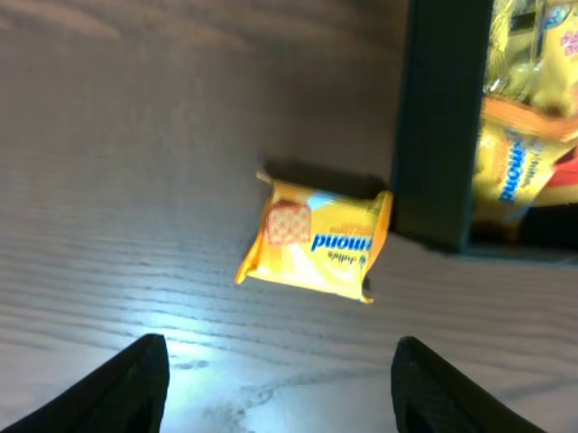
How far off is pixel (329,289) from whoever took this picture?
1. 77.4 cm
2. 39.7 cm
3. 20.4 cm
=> 3. 20.4 cm
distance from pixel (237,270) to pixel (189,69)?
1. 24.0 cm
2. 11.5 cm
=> 2. 11.5 cm
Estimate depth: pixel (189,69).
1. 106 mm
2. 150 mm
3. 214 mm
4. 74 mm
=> 3. 214 mm
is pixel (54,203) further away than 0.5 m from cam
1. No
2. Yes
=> 1. No
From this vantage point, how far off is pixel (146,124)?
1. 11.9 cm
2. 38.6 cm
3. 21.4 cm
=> 3. 21.4 cm
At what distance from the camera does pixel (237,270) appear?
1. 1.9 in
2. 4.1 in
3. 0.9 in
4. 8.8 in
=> 4. 8.8 in
